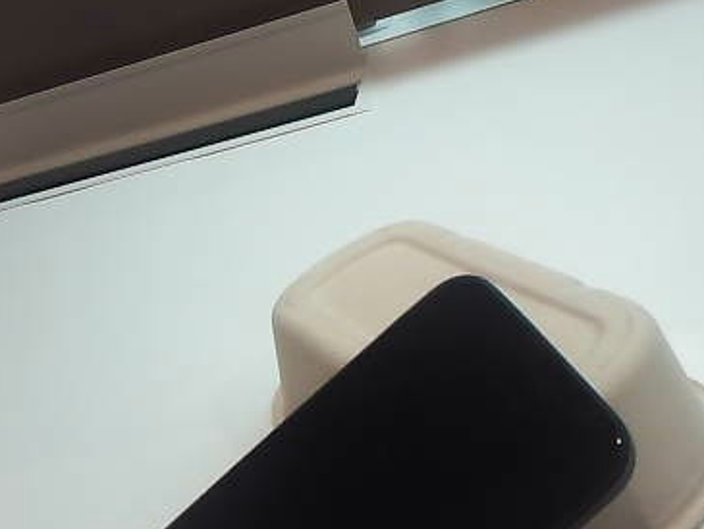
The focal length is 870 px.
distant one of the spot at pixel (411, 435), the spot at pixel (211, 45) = spot at pixel (211, 45)
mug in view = 0
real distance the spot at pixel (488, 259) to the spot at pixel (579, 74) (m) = 0.29
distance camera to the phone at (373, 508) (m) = 0.24
